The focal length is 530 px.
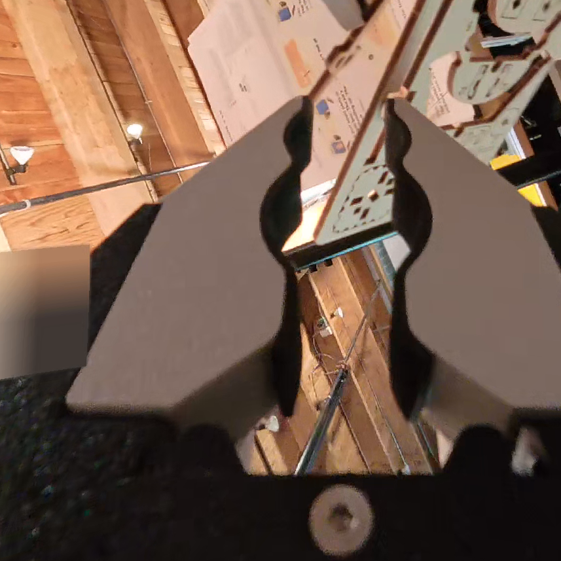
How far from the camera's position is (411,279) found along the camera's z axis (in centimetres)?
8.1

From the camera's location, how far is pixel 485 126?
158 mm

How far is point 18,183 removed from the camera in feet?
11.166

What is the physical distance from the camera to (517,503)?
0.055m

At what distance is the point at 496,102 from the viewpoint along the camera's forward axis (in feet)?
0.502
